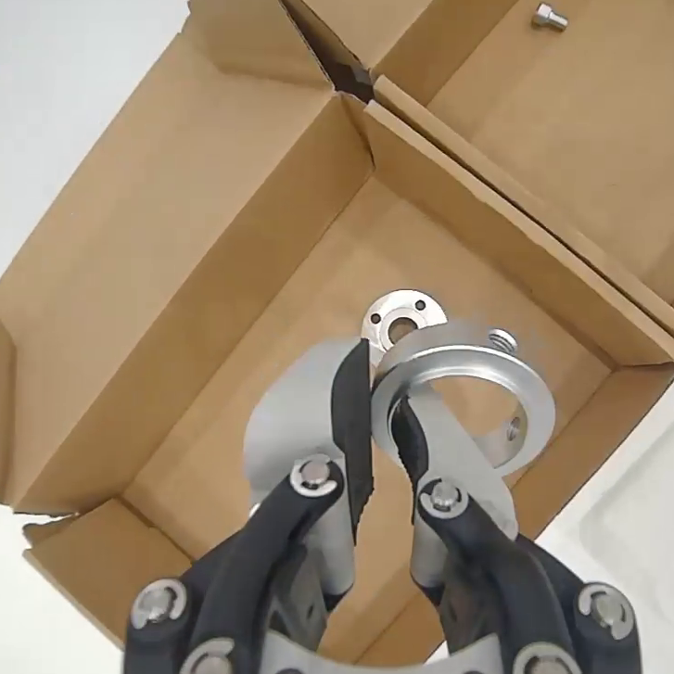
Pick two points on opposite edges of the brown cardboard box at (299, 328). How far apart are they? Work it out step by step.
Physical size ≈ 32.3 cm
Endpoints: (77, 604), (442, 152)
Size in the image = sqrt((442 - 77)^2 + (604 - 152)^2) = 581 px
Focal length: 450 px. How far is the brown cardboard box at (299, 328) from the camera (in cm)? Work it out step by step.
Depth = focal length * physical size / size in the image = 450 * 32.3 / 581 = 25.0 cm
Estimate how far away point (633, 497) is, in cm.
27.9
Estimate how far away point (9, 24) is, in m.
1.063
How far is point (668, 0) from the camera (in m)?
0.269
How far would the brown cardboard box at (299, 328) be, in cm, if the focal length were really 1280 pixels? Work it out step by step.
Depth = focal length * physical size / size in the image = 1280 * 32.3 / 581 = 71.2 cm
